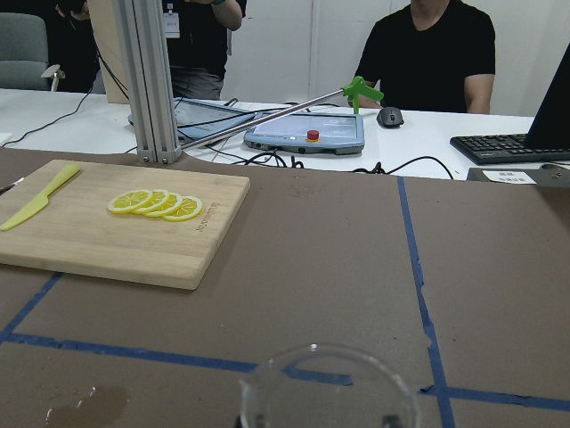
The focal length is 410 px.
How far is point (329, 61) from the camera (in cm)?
240.0
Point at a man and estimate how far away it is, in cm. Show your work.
Location: (430, 53)
Edge pixels: (364, 51), (494, 58)
Apparent size = sqrt((494 - 364)^2 + (58 - 51)^2) = 130 px
True size: about 48.6 cm
Distance = focal length * true size / apparent size = 410 * 48.6 / 130 = 153.3 cm
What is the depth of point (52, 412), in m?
0.319
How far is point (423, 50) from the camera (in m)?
1.519
